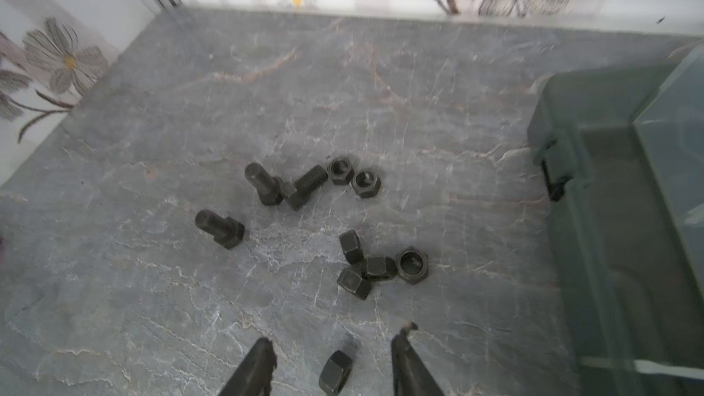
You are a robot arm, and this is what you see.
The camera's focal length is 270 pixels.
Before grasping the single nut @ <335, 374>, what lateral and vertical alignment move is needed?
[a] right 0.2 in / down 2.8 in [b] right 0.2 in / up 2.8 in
a
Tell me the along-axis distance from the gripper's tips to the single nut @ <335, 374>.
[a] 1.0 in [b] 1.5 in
b
